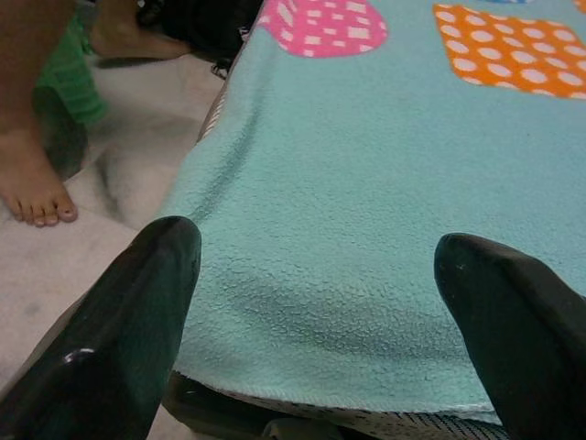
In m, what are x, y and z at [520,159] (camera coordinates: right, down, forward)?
(0.139, -0.038, 0.232)

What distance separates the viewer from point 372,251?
0.180m

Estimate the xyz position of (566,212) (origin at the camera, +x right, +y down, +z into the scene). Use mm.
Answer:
(149, -4, 208)

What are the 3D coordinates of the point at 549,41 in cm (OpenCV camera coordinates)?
(23.0, -16.3, 34.1)

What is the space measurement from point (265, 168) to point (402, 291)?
3.77 inches

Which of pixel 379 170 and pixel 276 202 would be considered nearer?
pixel 276 202

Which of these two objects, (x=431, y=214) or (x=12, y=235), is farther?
(x=12, y=235)

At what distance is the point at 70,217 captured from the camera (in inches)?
27.48

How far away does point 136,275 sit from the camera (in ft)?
0.225

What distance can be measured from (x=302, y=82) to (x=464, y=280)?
0.674 ft

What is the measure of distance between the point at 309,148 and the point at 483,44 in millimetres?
218

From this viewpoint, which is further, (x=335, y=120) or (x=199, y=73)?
(x=199, y=73)

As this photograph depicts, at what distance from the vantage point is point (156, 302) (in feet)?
0.234

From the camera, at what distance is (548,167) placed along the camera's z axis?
0.229 m

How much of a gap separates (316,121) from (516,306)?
0.606ft

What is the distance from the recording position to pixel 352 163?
214 millimetres

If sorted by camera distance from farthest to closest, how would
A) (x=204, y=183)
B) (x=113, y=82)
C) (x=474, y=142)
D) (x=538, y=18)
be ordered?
(x=113, y=82), (x=538, y=18), (x=474, y=142), (x=204, y=183)

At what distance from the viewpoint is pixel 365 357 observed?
0.168 m

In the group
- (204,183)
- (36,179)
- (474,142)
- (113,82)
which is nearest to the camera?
(204,183)

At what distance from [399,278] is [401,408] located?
0.188 feet

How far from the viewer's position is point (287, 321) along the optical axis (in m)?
0.168

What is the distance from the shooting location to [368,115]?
0.243 meters
